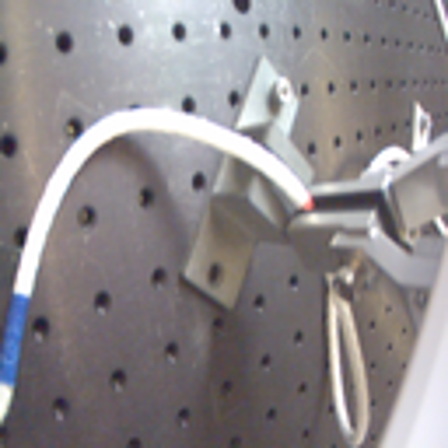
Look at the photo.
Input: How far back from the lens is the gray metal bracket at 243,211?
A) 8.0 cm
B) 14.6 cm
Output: B) 14.6 cm
